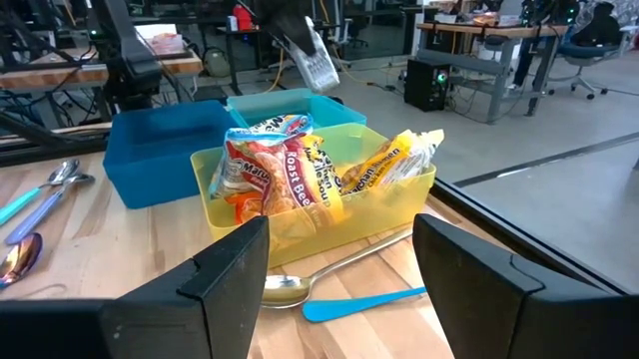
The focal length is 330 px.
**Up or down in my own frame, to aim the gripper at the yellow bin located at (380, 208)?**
down

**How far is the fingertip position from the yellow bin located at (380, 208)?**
24.2 cm

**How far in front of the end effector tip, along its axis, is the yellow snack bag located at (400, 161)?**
21.9 cm

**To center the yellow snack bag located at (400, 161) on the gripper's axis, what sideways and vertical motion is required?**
right 7.3 cm, down 4.4 cm

